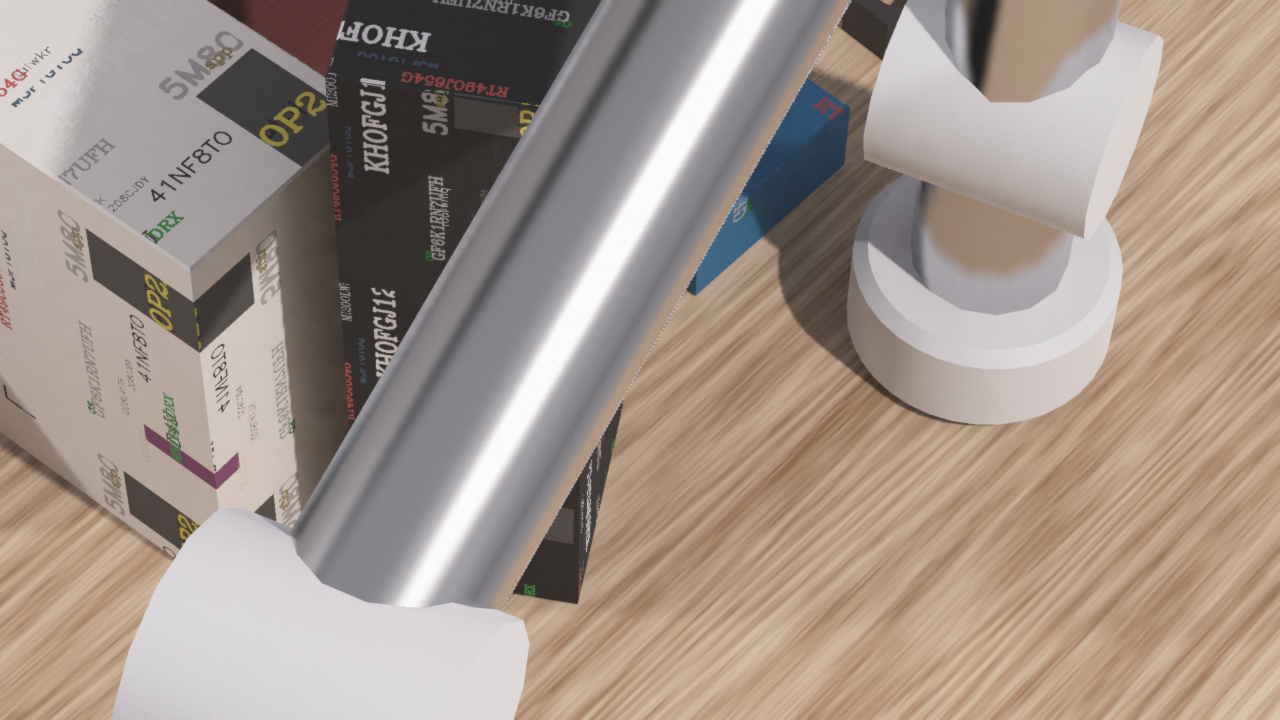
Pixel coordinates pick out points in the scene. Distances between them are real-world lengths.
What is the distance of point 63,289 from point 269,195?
75 mm

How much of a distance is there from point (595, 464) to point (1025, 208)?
0.136 m

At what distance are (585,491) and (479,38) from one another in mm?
171

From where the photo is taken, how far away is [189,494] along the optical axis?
1.010 m

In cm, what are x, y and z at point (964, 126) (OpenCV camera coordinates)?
(8.6, -6.2, 99.5)

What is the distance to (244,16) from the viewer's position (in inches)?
42.97

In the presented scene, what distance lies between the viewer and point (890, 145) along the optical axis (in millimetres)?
1008

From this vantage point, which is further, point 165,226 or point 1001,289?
point 1001,289

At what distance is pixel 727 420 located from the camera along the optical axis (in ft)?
3.541

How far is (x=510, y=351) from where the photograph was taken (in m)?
0.745

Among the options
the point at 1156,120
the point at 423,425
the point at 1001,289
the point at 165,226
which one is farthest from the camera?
the point at 1156,120

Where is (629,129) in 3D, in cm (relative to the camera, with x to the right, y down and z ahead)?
(-0.2, -4.6, 75.4)

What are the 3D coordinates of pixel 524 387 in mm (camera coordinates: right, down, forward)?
(-23, 5, 745)

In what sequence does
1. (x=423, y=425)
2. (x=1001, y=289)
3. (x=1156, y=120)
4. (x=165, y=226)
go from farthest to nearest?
(x=1156, y=120) → (x=1001, y=289) → (x=165, y=226) → (x=423, y=425)

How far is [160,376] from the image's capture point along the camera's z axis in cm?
97.1

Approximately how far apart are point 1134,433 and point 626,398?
0.147 metres

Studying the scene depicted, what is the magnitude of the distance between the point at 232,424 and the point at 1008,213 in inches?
8.62

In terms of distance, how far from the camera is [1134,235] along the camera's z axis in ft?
3.683

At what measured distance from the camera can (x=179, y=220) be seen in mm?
928

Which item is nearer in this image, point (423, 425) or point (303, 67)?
point (423, 425)

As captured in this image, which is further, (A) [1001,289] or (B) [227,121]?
(A) [1001,289]

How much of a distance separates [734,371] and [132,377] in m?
0.192

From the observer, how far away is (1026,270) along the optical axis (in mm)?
1046
